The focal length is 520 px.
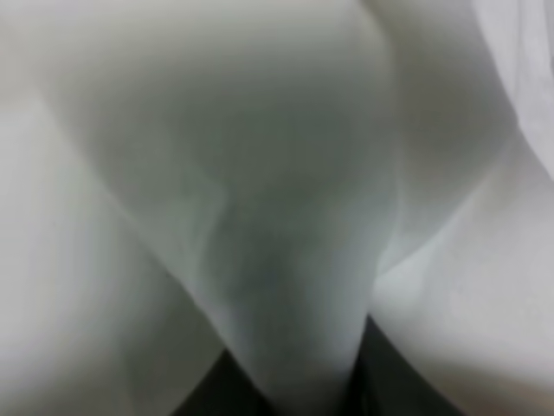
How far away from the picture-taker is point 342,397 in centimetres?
10.2

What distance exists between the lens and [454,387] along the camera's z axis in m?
0.187

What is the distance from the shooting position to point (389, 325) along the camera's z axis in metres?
0.185

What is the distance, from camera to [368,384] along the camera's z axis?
9.3 cm

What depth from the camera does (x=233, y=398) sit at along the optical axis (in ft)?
0.272

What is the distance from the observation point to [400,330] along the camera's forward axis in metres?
0.185

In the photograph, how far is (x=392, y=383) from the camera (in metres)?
0.087

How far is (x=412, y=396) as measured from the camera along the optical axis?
8.2 centimetres
